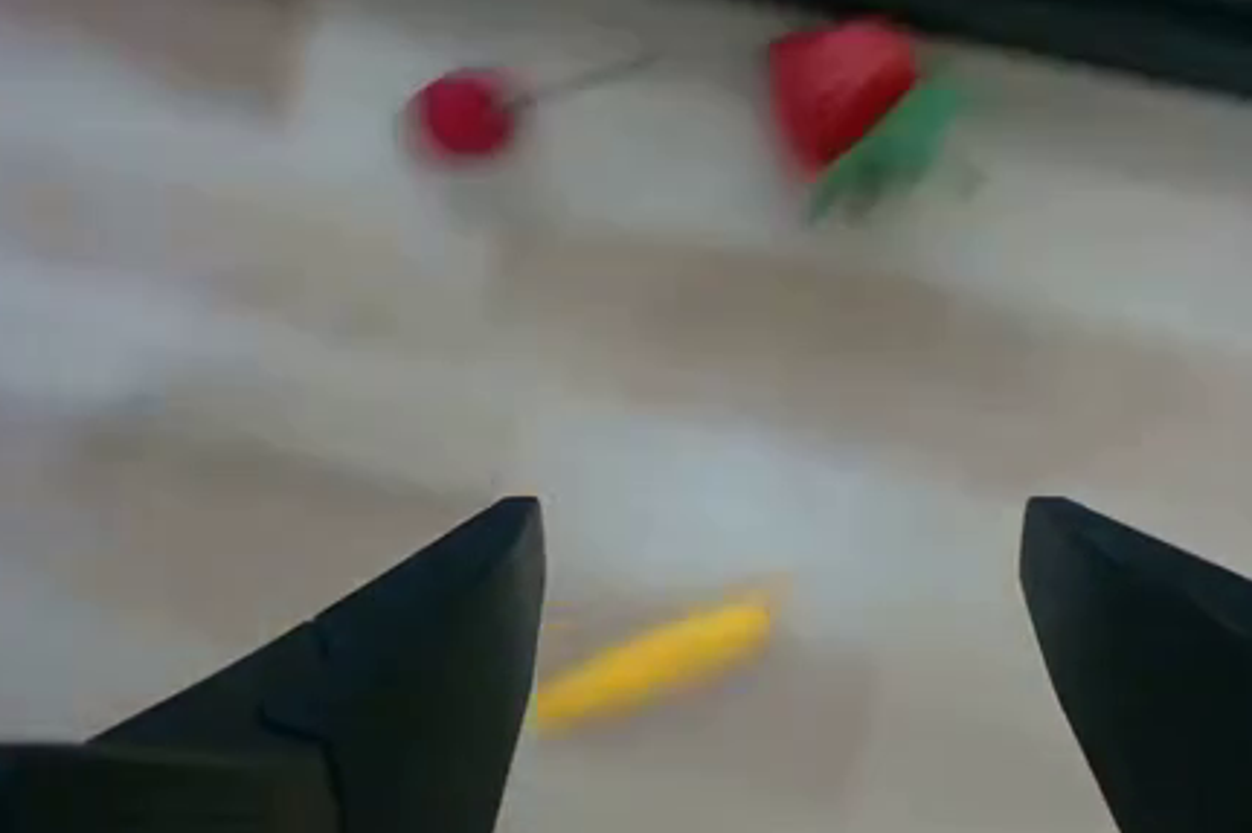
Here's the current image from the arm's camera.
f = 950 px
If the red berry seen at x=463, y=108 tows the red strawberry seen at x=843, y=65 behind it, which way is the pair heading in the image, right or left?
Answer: Left.
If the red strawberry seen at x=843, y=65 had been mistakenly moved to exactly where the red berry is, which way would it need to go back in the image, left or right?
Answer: Right.
